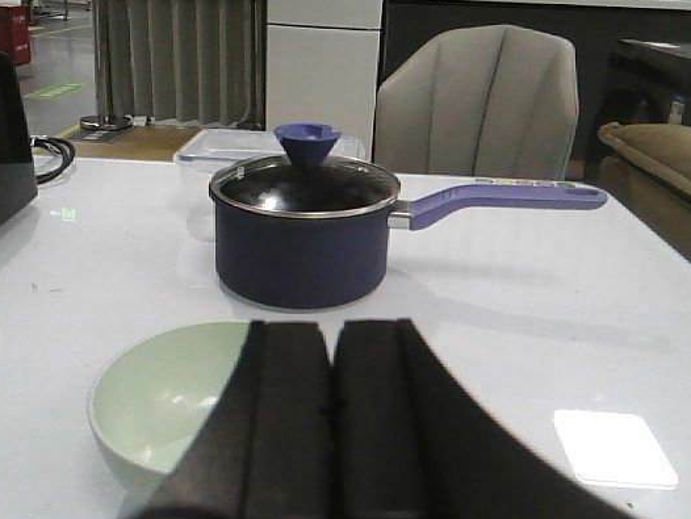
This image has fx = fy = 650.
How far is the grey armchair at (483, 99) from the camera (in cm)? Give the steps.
Actual size ~ 46.0 cm
Opposite edges: (377, 95), (577, 104)
Apparent size = sqrt((577 - 377)**2 + (104 - 95)**2) = 200 px
Depth = focal length * actual size / apparent size = 650 * 46.0 / 200 = 149.5 cm
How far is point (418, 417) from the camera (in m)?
0.092
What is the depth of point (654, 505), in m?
0.364
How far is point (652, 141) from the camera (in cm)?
153.0
